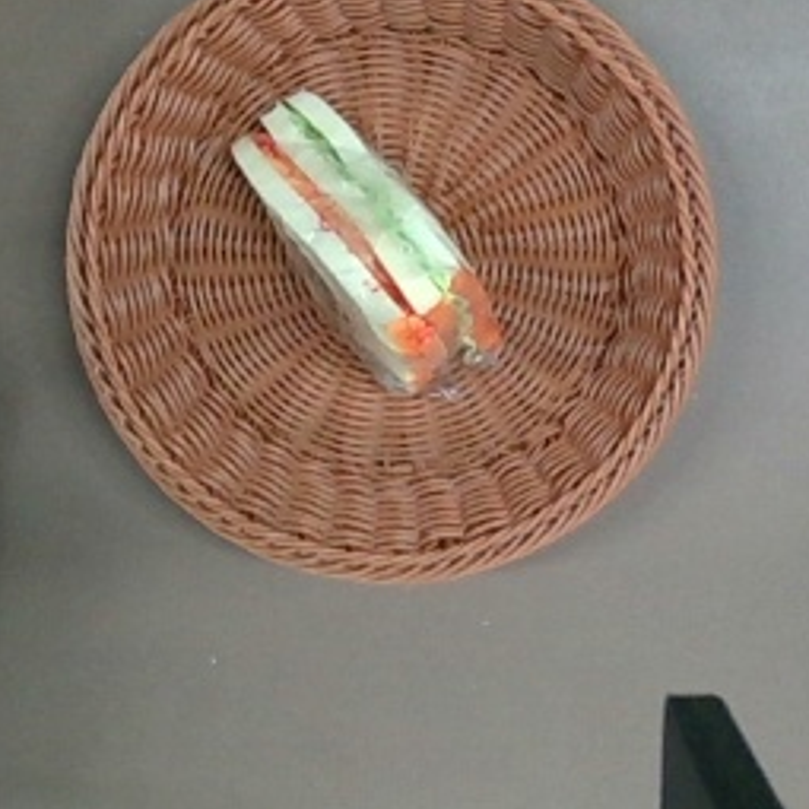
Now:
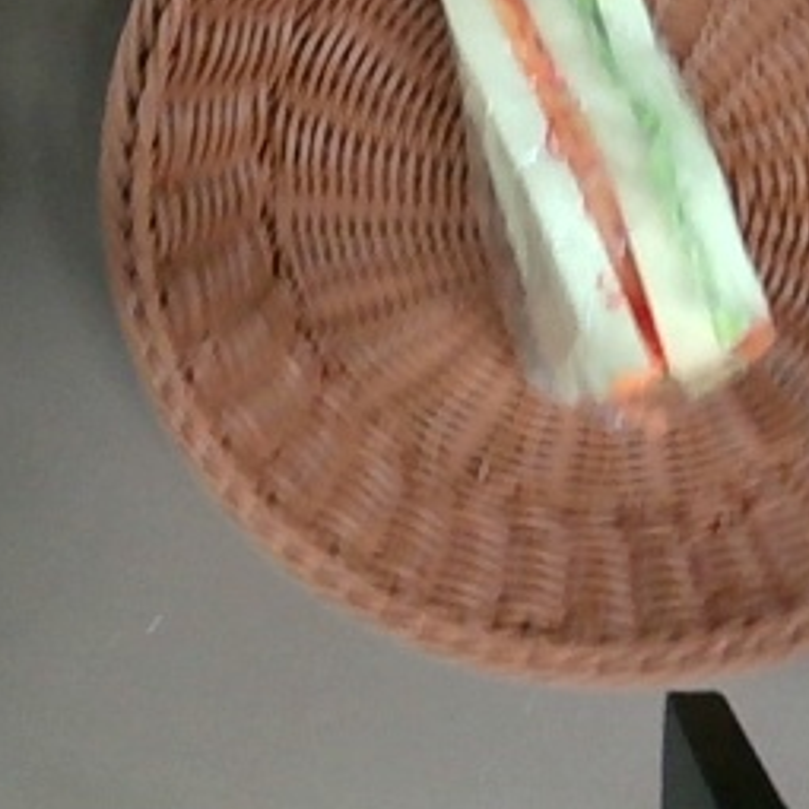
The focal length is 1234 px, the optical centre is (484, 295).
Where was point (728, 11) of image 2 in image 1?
[419, 122]
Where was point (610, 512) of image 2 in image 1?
[478, 459]
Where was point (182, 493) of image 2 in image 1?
[201, 558]
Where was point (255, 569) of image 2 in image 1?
[267, 594]
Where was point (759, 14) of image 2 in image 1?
[440, 117]
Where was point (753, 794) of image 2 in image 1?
on the gripper
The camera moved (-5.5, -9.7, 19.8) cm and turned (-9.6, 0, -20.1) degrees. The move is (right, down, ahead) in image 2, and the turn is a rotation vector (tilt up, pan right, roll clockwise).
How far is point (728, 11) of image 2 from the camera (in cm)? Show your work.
Same point in image 1: (419, 122)
Lens distortion: small
With the camera's turn undone = (419, 122) rotated by (9.6, 0, 20.1) degrees = (519, -104)
Disparity in x = 519 − 728 = -209 px
Pixels from centre = 519 − 484 = 35 px
Depth = (focal length × move right − pixels from centre × move ahead) / disparity = (1234 × (-5.5) − 35 × 19.8) / (-209) = (-6787 − 693) / (-209) = -7480 / (-209) = 35.8 cm
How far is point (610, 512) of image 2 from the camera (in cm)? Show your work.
Same point in image 1: (478, 459)
Lens distortion: small
With the camera's turn undone = (478, 459) rotated by (9.6, 0, 20.1) degrees = (458, 244)
Disparity in y = 244 − 512 = -268 px
Pixels from centre = 244 − 295 = -51 px
Depth = (focal length × move down − pixels from centre × move ahead) / disparity = (1234 × (-9.7) − (-51) × 19.8) / (-268) = (-11969.8 − (-1009.8)) / (-268) = -10960 / (-268) = 40.9 cm
